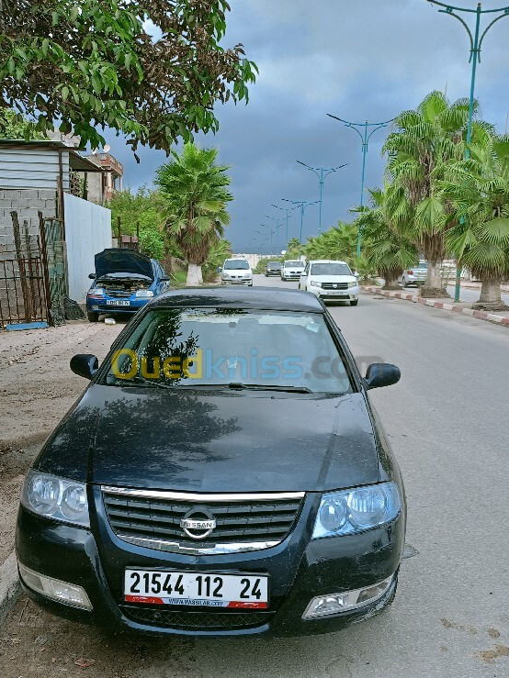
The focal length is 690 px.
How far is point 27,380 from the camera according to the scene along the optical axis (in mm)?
8639

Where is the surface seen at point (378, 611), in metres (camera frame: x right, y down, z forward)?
(0.50, 1.10, 2.73)

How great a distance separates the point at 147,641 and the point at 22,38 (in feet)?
14.6

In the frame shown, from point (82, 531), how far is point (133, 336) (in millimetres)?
1714

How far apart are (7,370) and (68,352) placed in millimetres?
1889

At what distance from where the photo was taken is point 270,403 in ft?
11.0

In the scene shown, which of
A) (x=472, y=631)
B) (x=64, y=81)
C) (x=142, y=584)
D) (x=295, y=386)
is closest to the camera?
(x=142, y=584)

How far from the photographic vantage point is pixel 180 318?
421 centimetres

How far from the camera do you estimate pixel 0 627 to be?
10.0 ft

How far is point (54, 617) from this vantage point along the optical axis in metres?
3.17

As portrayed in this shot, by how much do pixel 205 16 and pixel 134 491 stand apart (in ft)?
17.5

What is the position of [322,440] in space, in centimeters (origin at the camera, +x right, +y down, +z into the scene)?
(29, 44, 294)

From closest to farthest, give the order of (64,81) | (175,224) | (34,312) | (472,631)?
(472,631) → (64,81) → (34,312) → (175,224)

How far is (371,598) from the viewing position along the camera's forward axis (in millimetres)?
2687

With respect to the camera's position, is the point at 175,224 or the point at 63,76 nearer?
the point at 63,76

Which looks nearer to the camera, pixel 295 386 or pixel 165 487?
pixel 165 487

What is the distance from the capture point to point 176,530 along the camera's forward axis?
8.18 feet

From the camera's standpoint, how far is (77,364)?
404 centimetres

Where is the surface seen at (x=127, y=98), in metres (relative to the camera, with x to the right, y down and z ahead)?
(-1.16, -2.18, 6.33)

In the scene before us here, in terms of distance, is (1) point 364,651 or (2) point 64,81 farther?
(2) point 64,81

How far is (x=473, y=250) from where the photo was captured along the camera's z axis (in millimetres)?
20280

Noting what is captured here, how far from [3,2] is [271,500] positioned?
5423 mm

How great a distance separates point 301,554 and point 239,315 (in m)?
1.94
